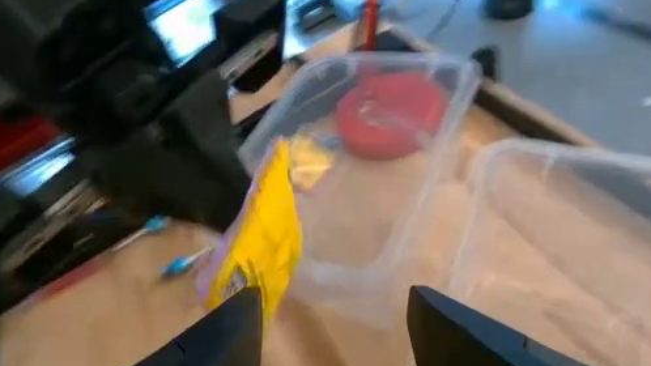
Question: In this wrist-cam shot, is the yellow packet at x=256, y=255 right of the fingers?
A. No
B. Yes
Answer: A.

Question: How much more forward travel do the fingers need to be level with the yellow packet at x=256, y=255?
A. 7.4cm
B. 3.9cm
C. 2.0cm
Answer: B.

